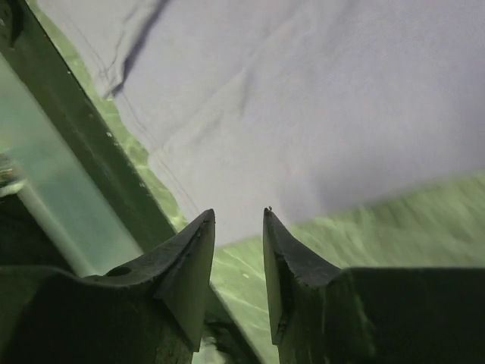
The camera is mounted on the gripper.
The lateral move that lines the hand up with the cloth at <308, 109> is 4 cm to the right.
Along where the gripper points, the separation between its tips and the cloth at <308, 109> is 5 cm.
